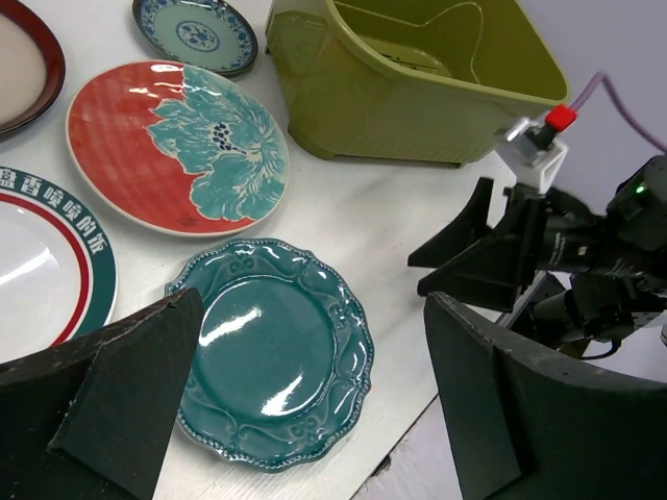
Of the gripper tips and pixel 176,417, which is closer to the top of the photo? the gripper tips
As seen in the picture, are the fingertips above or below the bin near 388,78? below
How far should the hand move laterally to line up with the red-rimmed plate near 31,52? left by 28.3 cm
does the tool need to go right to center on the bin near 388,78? yep
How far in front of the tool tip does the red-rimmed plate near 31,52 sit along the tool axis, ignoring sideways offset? 31.8 cm
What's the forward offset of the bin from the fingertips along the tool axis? 29.6 cm
